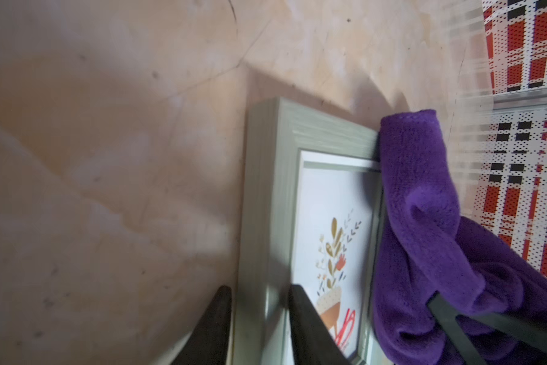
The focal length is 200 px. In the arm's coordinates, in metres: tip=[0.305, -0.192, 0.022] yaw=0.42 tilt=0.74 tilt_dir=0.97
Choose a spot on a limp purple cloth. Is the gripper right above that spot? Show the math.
Limp purple cloth: pixel (440, 254)
Going straight down, the gripper lands at: (257, 295)
Offset right in the image ≈ 0.101 m
Offset up in the image ≈ 0.006 m
Image right, in the arm's axes = (cos(yaw), sin(yaw)) = (cos(0.42), sin(0.42)) = (0.913, 0.408)
Image up, in the arm's axes = (-sin(yaw), cos(yaw)) = (-0.408, 0.913)
Move = offset right × image right + offset up × image up = 0.101 × (0.913, 0.408) + 0.006 × (-0.408, 0.913) = (0.090, 0.047) m
Target = tip + move = (0.305, -0.192) + (0.090, 0.047) = (0.395, -0.145) m
Length of the move = √(0.090² + 0.047²) = 0.102 m
Lined up (within 0.02 m)? 0.102 ≥ 0.02, so no
